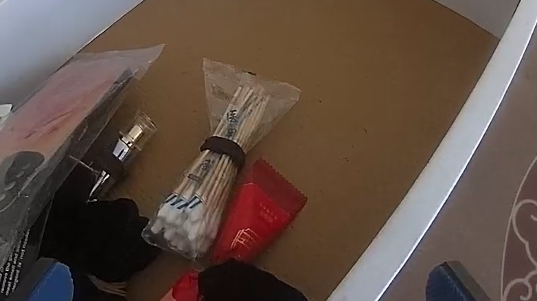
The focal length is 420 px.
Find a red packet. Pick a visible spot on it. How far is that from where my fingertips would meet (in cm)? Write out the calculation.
Where the fingertips would meet: pixel (247, 256), depth ≈ 12.9 cm
Red packet: pixel (260, 213), depth ≈ 25.4 cm
Ahead = object depth − fingertip depth = 25.4 − 12.9 = 12.5 cm
Right of the fingertips ≈ 0.9 cm
Down from the fingertips ≈ 0.8 cm
Total distance = √(ahead² + right² + down²) = √(12.5² + 0.9² + 0.8²) = 12.6 cm
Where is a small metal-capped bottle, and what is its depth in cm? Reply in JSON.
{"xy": [133, 134], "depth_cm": 30.5}
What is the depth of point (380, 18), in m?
0.342
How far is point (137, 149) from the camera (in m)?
0.304
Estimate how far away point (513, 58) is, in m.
0.203
